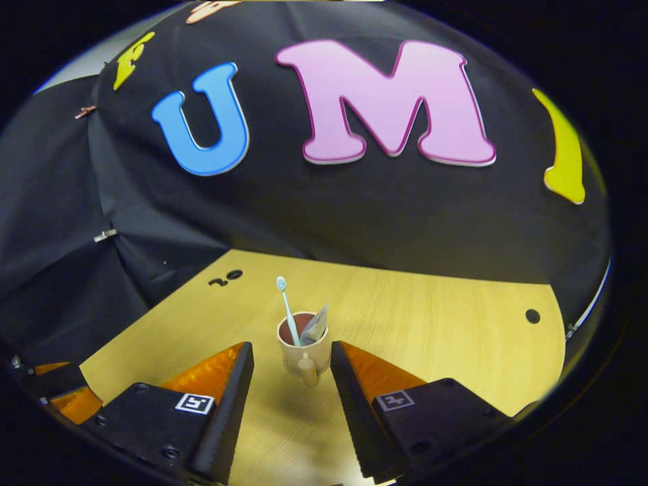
| distance the point at 387,128 to the mug located at 304,352 (inches) | 17.0 |
| depth at the mug located at 304,352 (inches) | 10.4 |
| the point at 362,346 camera range (inches) | 14.7 |
| the point at 323,123 depth (from camera) (inches) | 13.9 |
| dist the point at 219,391 to the point at 387,278 (inches) | 21.5 |
| the point at 219,391 camera range (inches) | 2.8 |
| the point at 267,239–the point at 362,346 distance (inches) | 17.5 |
| spatial distance the point at 306,401 to the point at 323,123 (inches) | 21.9 |
